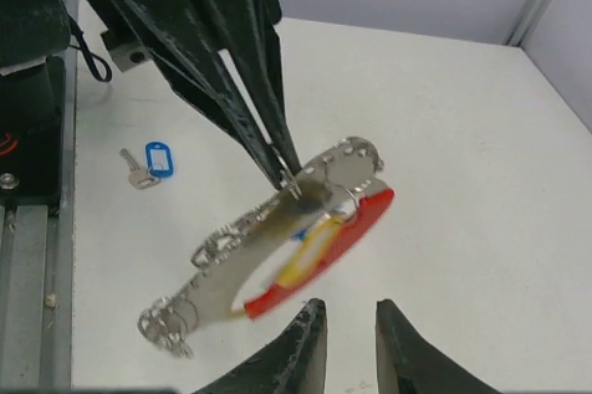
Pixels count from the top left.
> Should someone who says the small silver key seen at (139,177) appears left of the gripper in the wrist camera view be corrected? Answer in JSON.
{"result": "no"}
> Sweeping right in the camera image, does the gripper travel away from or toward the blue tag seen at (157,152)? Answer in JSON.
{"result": "away from"}
